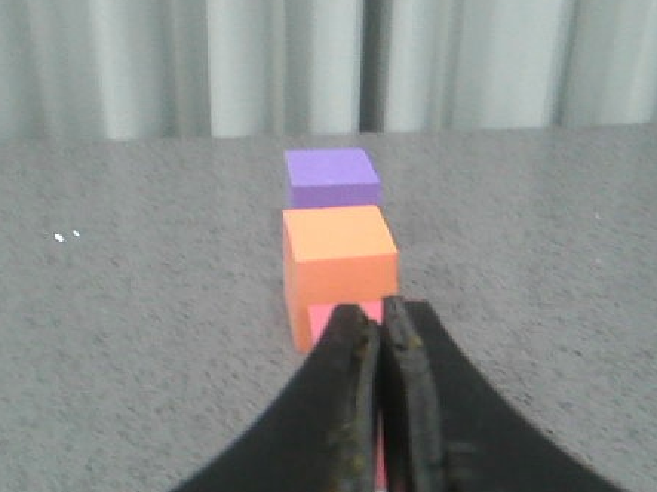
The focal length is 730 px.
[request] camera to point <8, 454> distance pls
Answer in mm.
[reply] 370 millimetres
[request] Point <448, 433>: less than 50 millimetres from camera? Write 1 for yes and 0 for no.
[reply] 0
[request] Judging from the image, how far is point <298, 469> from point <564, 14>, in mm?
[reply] 718 millimetres
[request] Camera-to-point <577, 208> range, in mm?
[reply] 600 millimetres
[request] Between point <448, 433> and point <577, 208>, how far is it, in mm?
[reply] 560 millimetres
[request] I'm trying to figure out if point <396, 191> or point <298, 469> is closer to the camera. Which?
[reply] Point <298, 469>
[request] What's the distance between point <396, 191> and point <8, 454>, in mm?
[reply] 356 millimetres
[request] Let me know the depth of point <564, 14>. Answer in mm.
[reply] 701 millimetres
